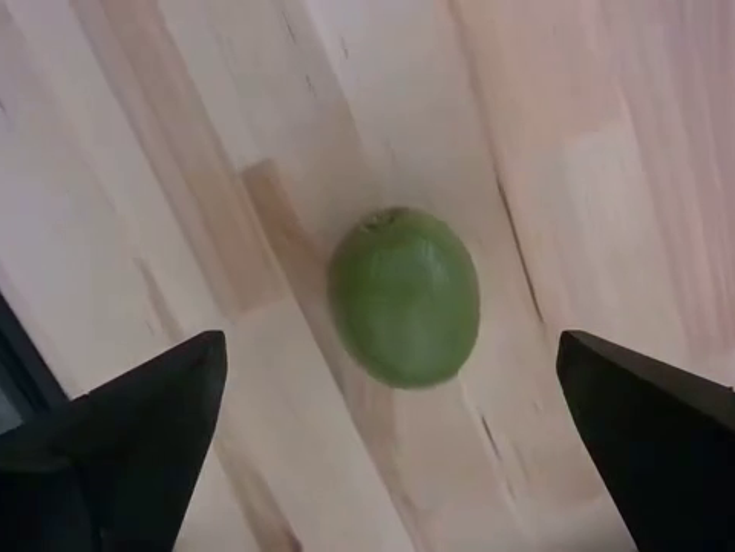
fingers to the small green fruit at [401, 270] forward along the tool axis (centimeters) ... 4
